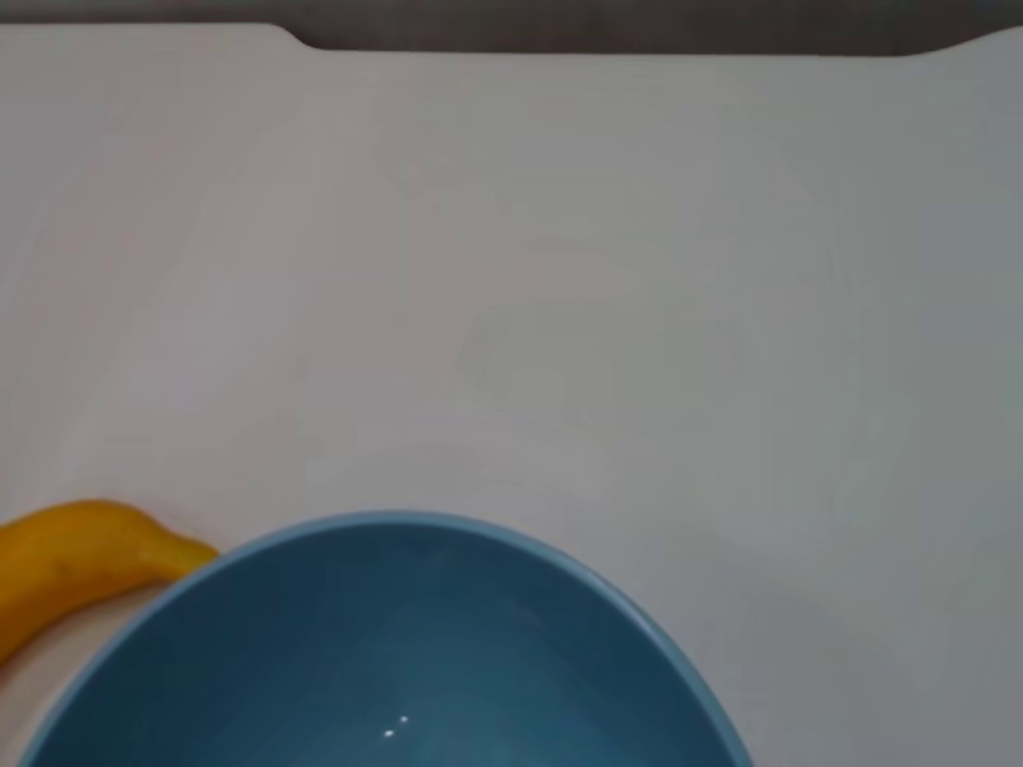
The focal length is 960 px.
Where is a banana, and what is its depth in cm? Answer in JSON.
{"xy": [69, 555], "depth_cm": 30.5}
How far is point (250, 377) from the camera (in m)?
0.387
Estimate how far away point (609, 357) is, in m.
0.368
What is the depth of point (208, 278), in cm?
42.5
